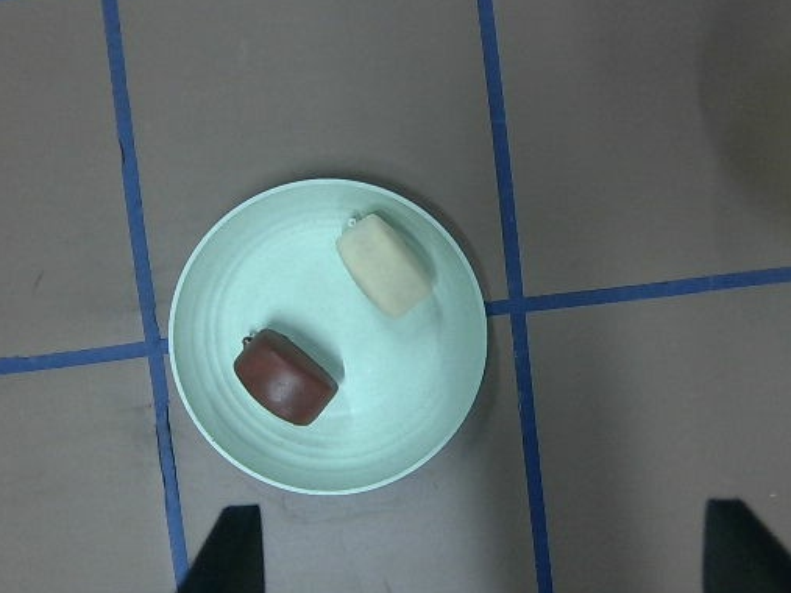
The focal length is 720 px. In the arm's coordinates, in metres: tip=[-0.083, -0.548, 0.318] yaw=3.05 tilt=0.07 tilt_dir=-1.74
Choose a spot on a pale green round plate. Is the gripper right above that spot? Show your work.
Pale green round plate: pixel (267, 269)
Going straight down, the gripper lands at: (439, 329)
Offset right in the image ≈ -0.113 m
Offset up in the image ≈ 0.041 m
Image right, in the arm's axes = (cos(yaw), sin(yaw)) = (cos(3.05), sin(3.05)) = (-0.996, 0.091)
Image up, in the arm's axes = (-sin(yaw), cos(yaw)) = (-0.091, -0.996)
Move = offset right · image right + offset up · image up = -0.113 · (-0.996, 0.091) + 0.041 · (-0.091, -0.996) = (0.109, -0.051) m
Target = tip + move = (-0.083, -0.548) + (0.109, -0.051) = (0.026, -0.599) m
Distance to move = √(0.109² + (-0.051)²) = 0.120 m
Lined up (within 0.02 m)? 0.120 ≥ 0.02, so no
